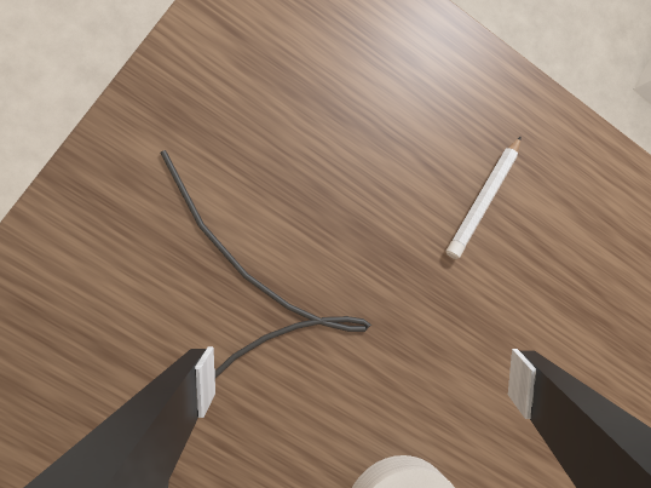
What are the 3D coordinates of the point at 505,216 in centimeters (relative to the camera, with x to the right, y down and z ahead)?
(10.8, -1.7, 27.1)

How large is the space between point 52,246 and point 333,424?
169 mm

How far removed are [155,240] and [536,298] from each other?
0.719 ft

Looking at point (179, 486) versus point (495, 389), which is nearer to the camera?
point (179, 486)

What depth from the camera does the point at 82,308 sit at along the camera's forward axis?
0.752 ft

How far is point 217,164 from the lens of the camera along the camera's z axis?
245mm

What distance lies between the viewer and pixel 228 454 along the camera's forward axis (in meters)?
0.235

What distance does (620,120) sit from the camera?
1353mm

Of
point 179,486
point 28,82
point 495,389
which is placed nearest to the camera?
point 179,486

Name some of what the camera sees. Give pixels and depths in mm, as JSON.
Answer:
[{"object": "pencil", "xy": [483, 201], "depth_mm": 260}]

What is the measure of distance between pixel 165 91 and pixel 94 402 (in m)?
0.161

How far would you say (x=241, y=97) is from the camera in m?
0.250

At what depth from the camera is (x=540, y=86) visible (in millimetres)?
281

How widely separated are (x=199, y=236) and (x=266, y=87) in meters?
0.090

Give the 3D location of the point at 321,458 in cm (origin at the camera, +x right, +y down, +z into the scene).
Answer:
(-0.2, 11.4, 24.2)

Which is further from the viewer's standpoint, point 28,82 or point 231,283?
point 28,82

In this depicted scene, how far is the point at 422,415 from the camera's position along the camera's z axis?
0.830 ft

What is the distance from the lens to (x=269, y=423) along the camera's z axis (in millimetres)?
239
